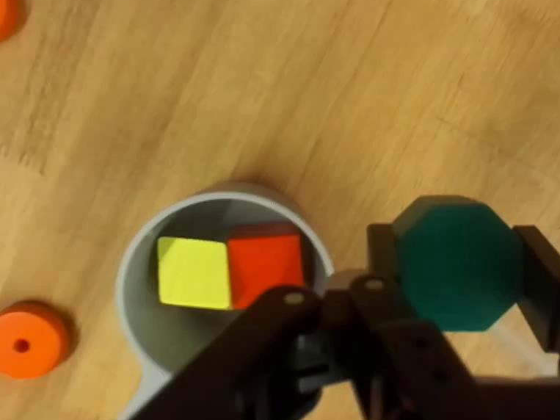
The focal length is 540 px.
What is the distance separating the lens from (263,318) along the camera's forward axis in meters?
0.113

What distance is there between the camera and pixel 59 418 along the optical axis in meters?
0.301

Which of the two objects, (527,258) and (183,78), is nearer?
(527,258)

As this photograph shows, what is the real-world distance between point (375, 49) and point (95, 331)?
198 mm

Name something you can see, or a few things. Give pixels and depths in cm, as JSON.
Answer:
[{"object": "yellow cube", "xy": [194, 273], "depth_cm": 24.0}, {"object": "red-orange cube", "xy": [266, 263], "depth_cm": 24.0}]

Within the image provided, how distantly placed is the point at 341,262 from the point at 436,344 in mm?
184

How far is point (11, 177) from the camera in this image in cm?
27.2

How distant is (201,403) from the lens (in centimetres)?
9.1

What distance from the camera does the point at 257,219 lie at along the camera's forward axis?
0.269 meters

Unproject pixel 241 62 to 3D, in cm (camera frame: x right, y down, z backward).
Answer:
(-1.7, -6.9, -25.6)

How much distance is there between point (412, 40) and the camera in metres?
0.250

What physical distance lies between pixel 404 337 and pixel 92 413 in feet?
0.820

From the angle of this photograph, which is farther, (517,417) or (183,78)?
(183,78)

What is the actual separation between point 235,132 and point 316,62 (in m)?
0.051

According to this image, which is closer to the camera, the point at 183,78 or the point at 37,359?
the point at 183,78

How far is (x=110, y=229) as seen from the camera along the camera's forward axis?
0.907ft

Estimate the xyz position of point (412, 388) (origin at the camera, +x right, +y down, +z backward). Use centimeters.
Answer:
(2.1, 2.8, -8.3)

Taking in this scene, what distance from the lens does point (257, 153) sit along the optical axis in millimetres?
266
